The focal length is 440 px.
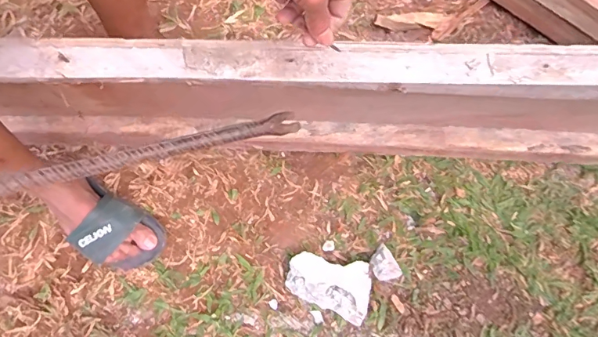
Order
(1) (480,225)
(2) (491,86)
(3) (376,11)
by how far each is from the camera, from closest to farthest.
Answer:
1. (2) (491,86)
2. (1) (480,225)
3. (3) (376,11)

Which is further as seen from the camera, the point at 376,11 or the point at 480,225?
the point at 376,11

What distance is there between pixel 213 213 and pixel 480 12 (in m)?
0.739

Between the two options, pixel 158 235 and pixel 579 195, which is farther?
pixel 579 195

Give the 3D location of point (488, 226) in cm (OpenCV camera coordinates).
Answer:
(35.5, 10.9, 81.9)

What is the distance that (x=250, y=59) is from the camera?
0.513m

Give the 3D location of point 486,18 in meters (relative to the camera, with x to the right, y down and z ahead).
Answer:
(0.420, -0.336, 0.983)

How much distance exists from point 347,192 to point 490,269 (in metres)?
0.289

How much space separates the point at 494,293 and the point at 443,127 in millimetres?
312

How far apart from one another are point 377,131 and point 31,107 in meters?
0.587

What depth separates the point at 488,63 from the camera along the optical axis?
501mm

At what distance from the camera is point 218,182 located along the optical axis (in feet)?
2.639

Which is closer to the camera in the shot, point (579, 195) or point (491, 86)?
point (491, 86)

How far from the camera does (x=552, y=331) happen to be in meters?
0.756

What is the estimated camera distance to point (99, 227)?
0.729 meters

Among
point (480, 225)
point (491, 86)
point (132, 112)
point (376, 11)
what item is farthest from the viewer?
point (376, 11)

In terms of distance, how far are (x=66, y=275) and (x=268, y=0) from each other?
2.200ft

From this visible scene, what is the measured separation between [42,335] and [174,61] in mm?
541

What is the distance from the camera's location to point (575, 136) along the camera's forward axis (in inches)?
28.32

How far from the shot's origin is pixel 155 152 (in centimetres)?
49.8

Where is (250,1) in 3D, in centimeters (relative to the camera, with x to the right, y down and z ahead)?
(-10.3, -35.7, 94.1)

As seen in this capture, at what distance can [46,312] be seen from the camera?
29.36 inches

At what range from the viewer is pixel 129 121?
75.5 cm
